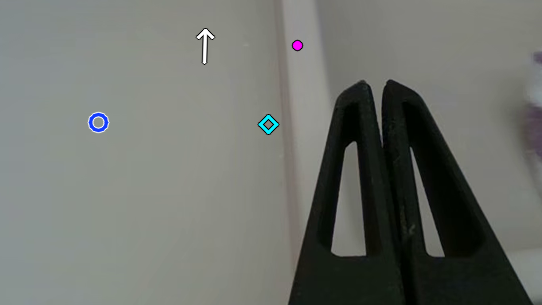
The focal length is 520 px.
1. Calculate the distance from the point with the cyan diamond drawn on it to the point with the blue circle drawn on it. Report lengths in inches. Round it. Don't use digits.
Three inches.
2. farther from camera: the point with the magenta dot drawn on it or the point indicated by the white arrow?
The point indicated by the white arrow.
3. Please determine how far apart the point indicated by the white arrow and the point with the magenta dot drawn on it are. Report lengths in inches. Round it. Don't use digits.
Five inches.
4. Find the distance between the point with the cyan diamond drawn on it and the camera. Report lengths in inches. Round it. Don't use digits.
Ten inches.
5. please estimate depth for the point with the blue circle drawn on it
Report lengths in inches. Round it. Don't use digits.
Eleven inches.
